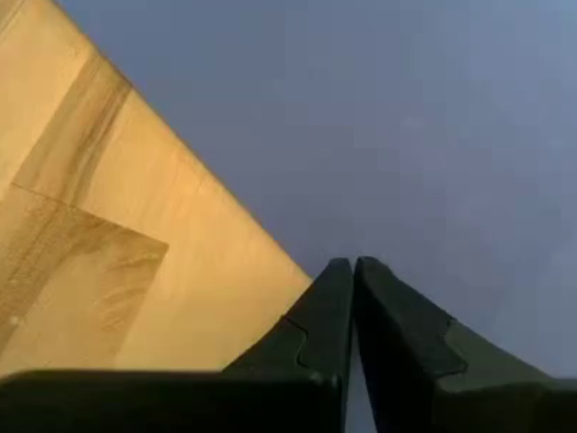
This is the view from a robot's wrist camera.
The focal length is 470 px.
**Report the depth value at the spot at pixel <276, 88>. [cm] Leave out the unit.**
11

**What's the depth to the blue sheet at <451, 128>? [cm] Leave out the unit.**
11

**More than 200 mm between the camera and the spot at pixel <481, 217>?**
No

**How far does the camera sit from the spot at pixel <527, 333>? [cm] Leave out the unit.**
10

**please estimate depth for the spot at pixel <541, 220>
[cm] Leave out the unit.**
10

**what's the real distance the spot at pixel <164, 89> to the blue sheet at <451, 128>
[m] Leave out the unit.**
0.07

